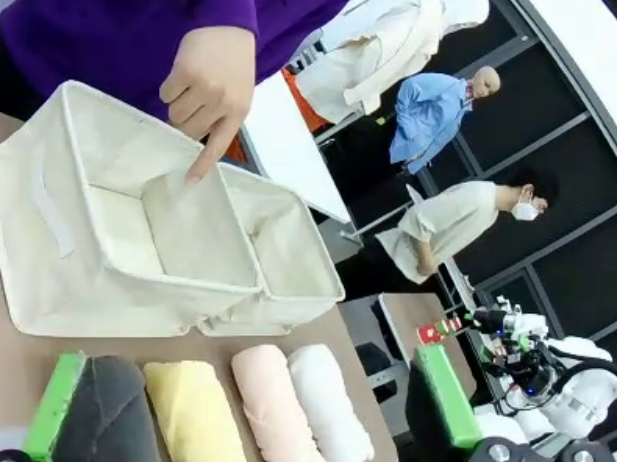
[request] Work out how far the point at (11, 334) is from the camera's viewpoint. In cm, please.
[reply] 47.1
[request] Not the pixel distance, the real one: how far is the point at (364, 41) from the point at (11, 334), in cm?
[reply] 183.3
[request] Depth reading at the point at (556, 280), in cm?
[reply] 380.4
[request] the point at (241, 206) further than 64 cm from cam
(Y/N)
[reply] Y.
[request] Need depth of the point at (61, 63) from the camera. In cm, please.
[reply] 68.4
[request] For my depth test, please say which of the point at (292, 414) and the point at (364, 41) is the farther object.
[reply] point at (364, 41)
